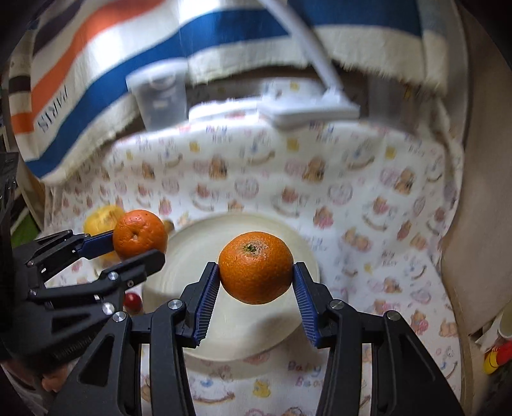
Operator: If I flick the red tomato at (x=132, y=304) sideways toward whichever left-or-right border of the image is farthest, does it go right or left?
a. right b. left
Robot: a
Operator: Someone ordered these by distance from the lens, farthest first: the red tomato at (x=132, y=304), then the small orange fruit at (x=255, y=262). Is that correct or wrong?
a. wrong b. correct
Robot: b
Operator: If the red tomato at (x=132, y=304) started tipping sideways toward the small orange fruit at (x=255, y=262), which side of the red tomato at (x=132, y=304), right or left as the camera sees it, would need a brace?
a. right b. left
Robot: a
Operator: At a constant speed, which of the red tomato at (x=132, y=304) or the small orange fruit at (x=255, y=262) would the camera reach later if heading straight for it?
a. the red tomato b. the small orange fruit
Robot: a
